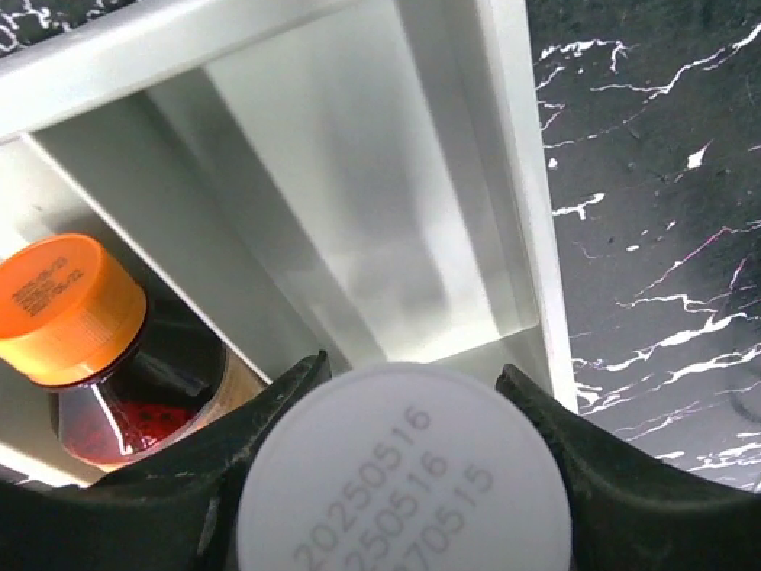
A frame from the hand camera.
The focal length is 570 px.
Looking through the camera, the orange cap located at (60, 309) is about 4.2 inches away.
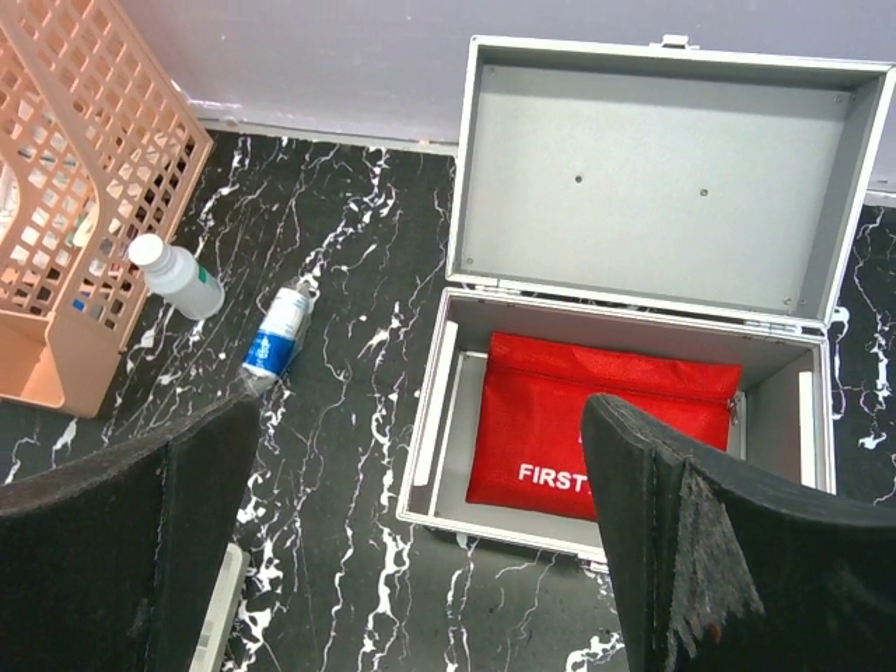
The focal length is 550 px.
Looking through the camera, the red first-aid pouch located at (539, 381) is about 16.6 inches away.
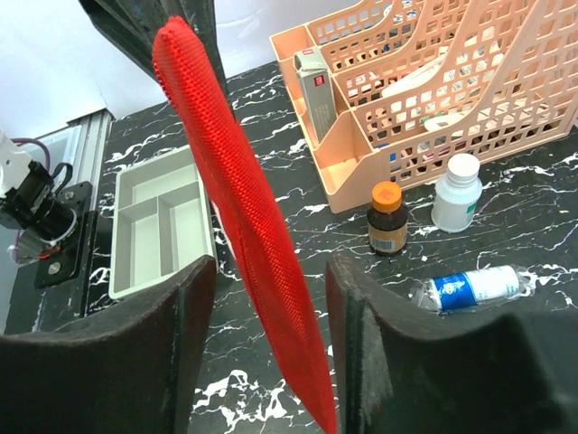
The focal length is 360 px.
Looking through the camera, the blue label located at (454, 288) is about 14.0 inches away.
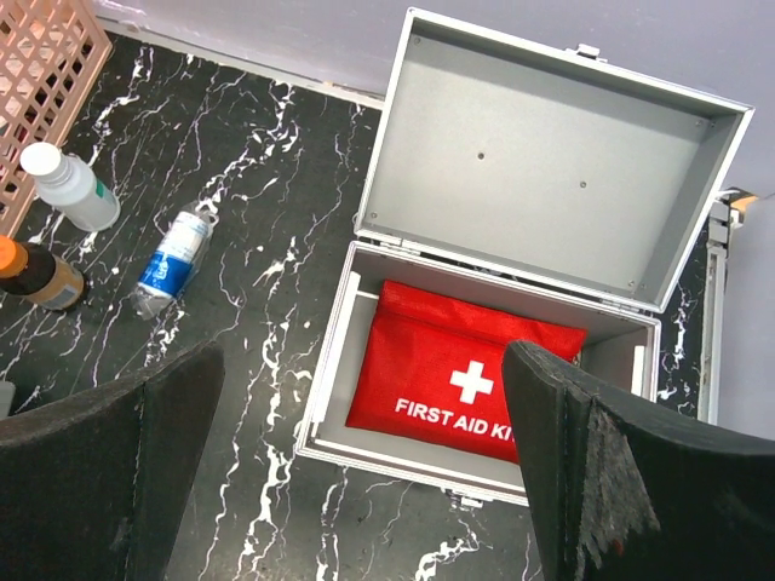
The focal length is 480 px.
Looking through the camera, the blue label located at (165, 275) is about 16.9 inches away.
